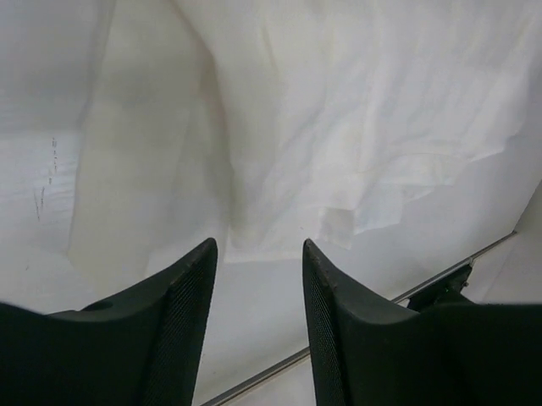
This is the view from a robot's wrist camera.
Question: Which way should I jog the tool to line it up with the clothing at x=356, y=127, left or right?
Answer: right

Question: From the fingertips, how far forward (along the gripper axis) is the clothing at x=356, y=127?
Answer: 0.144 m

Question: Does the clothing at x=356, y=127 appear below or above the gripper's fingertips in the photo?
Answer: above

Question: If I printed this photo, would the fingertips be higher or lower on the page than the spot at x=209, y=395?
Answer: higher

